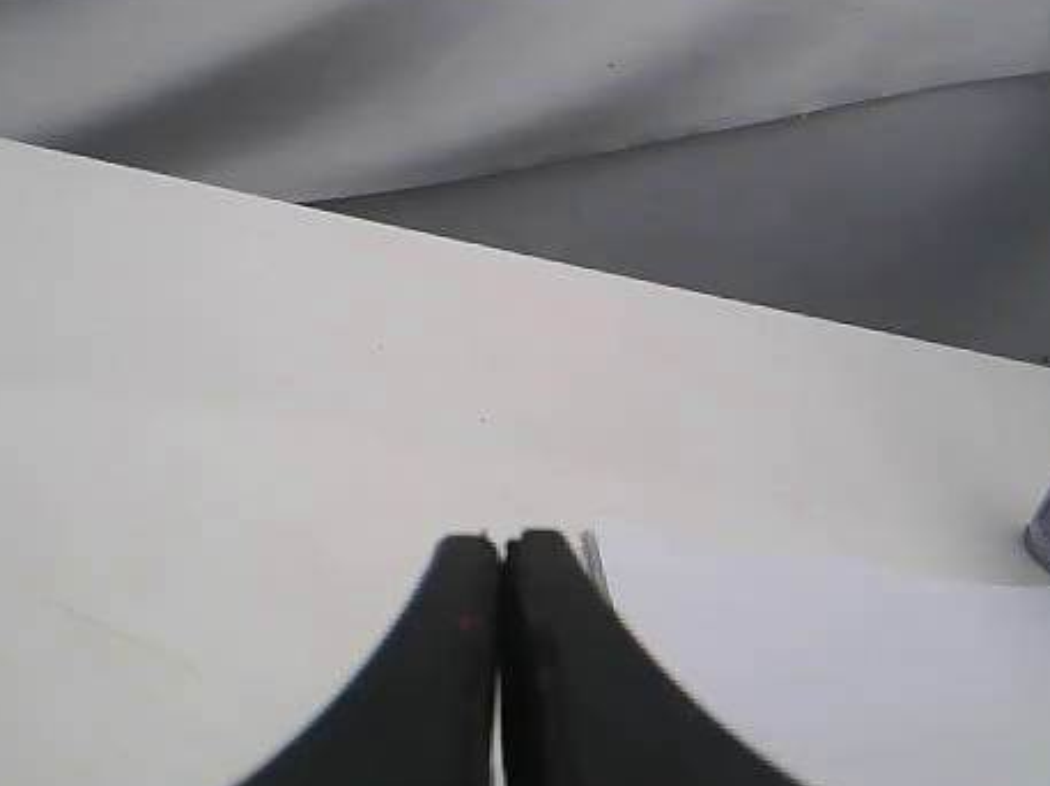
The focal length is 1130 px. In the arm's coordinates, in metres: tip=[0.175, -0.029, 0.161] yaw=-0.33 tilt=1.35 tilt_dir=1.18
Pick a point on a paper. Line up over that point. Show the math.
Paper: pixel (910, 731)
Spot straight below the gripper: below the picture
Offset right in the picture ≈ 0.210 m
Offset up in the picture ≈ 0.189 m
Picture right, in the arm's axes = (cos(yaw), sin(yaw)) = (cos(-0.33), sin(-0.33)) = (0.946, -0.324)
Picture up, in the arm's axes = (-sin(yaw), cos(yaw)) = (0.324, 0.946)
Move = offset right × picture right + offset up × picture up = 0.210 × (0.946, -0.324) + 0.189 × (0.324, 0.946) = (0.260, 0.111) m
Target = tip + move = (0.175, -0.029) + (0.260, 0.111) = (0.435, 0.082) m
Distance to move = √(0.260² + 0.111²) = 0.283 m
Lined up to begin with (within 0.02 m)? 0.283 ≥ 0.02, so no
